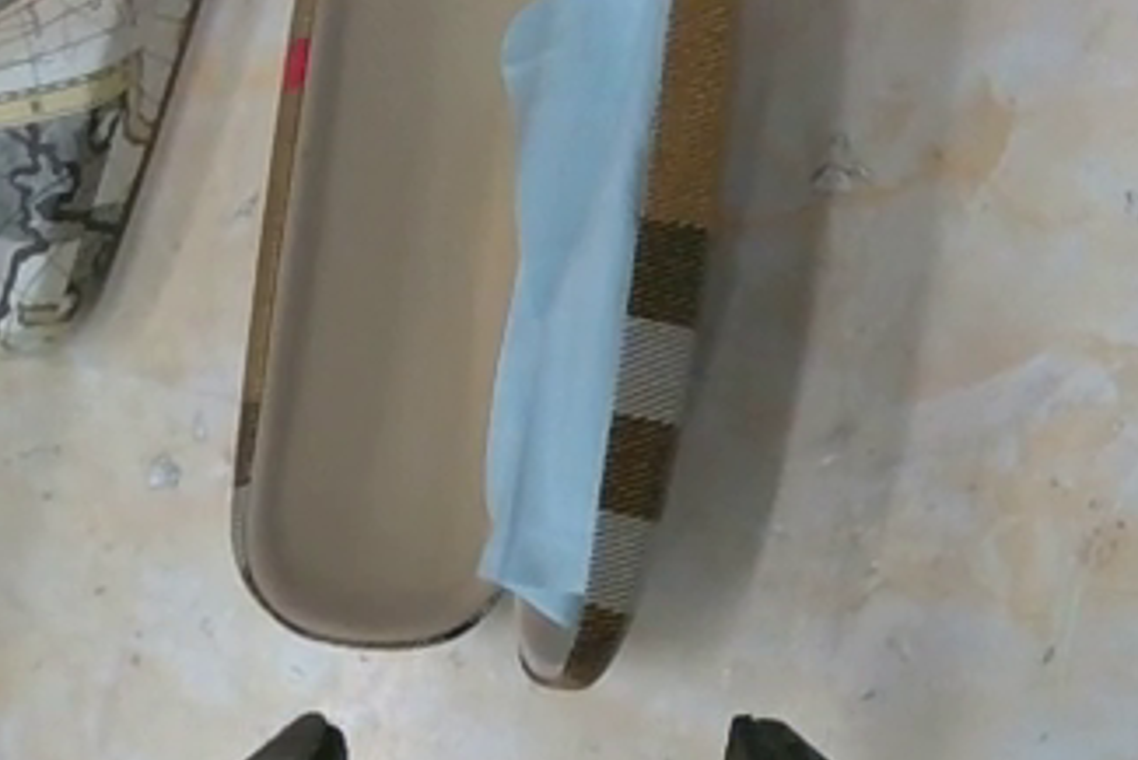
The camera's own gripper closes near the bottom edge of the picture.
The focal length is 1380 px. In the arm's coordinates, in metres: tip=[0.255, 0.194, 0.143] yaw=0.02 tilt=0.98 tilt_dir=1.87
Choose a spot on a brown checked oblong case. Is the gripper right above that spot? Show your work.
Brown checked oblong case: pixel (376, 229)
Going straight down, the gripper lands at: (803, 692)
Error right in the picture: about -0.079 m
Error up in the picture: about 0.093 m
Picture right, in the arm's axes = (cos(yaw), sin(yaw)) = (cos(0.02), sin(0.02)) = (1.000, 0.020)
Picture up, in the arm's axes = (-sin(yaw), cos(yaw)) = (-0.020, 1.000)
Move = error right * picture right + error up * picture up = -0.079 * (1.000, 0.020) + 0.093 * (-0.020, 1.000) = (-0.081, 0.091) m
New position = tip + move = (0.255, 0.194) + (-0.081, 0.091) = (0.174, 0.285) m
Length of the move = sqrt((-0.081)^2 + 0.091^2) = 0.122 m
Lined up (within 0.02 m)? 0.122 >= 0.02, so no
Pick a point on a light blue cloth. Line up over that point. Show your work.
Light blue cloth: pixel (572, 299)
Going straight down, the gripper lands at: (803, 692)
Error right in the picture: about -0.034 m
Error up in the picture: about 0.072 m
Picture right, in the arm's axes = (cos(yaw), sin(yaw)) = (cos(0.02), sin(0.02)) = (1.000, 0.020)
Picture up, in the arm's axes = (-sin(yaw), cos(yaw)) = (-0.020, 1.000)
Move = error right * picture right + error up * picture up = -0.034 * (1.000, 0.020) + 0.072 * (-0.020, 1.000) = (-0.035, 0.071) m
New position = tip + move = (0.255, 0.194) + (-0.035, 0.071) = (0.220, 0.265) m
Length of the move = sqrt((-0.035)^2 + 0.071^2) = 0.079 m
Lined up before moving (within 0.02 m)? 0.079 >= 0.02, so no
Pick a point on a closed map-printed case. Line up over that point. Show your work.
Closed map-printed case: pixel (54, 19)
Going straight down, the gripper lands at: (803, 692)
Error right in the picture: about -0.156 m
Error up in the picture: about 0.145 m
Picture right, in the arm's axes = (cos(yaw), sin(yaw)) = (cos(0.02), sin(0.02)) = (1.000, 0.020)
Picture up, in the arm's axes = (-sin(yaw), cos(yaw)) = (-0.020, 1.000)
Move = error right * picture right + error up * picture up = -0.156 * (1.000, 0.020) + 0.145 * (-0.020, 1.000) = (-0.159, 0.142) m
New position = tip + move = (0.255, 0.194) + (-0.159, 0.142) = (0.096, 0.336) m
Length of the move = sqrt((-0.159)^2 + 0.142^2) = 0.213 m
Lined up before moving (within 0.02 m)? 0.213 >= 0.02, so no
